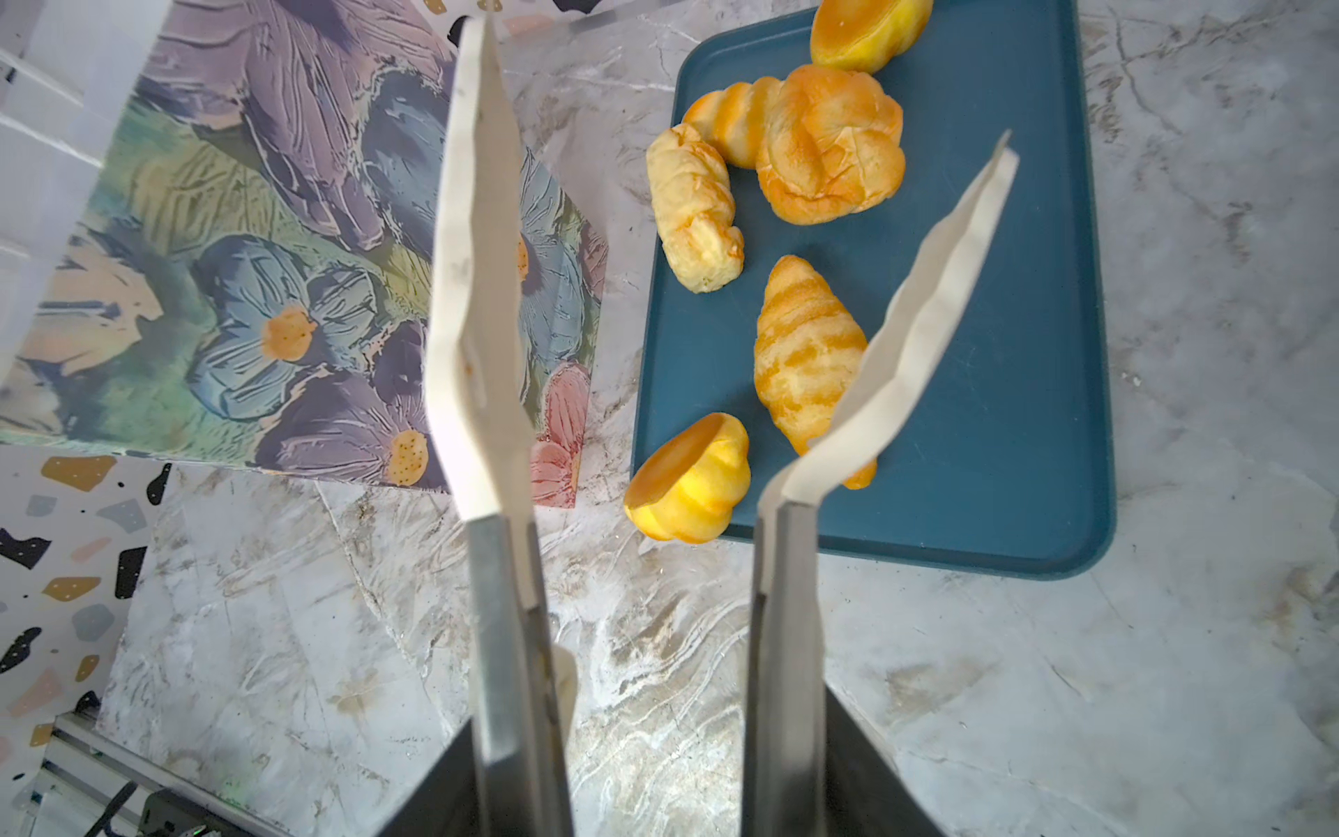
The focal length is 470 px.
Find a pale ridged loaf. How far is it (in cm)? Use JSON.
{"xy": [692, 210], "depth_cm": 30.7}
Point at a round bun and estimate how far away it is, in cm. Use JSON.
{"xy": [689, 482], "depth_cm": 25.8}
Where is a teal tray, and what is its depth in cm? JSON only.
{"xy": [1015, 363], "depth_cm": 27.1}
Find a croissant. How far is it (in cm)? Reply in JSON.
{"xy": [804, 354], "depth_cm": 26.6}
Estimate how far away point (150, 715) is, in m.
0.473
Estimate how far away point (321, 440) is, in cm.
18.9
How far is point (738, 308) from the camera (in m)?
0.339
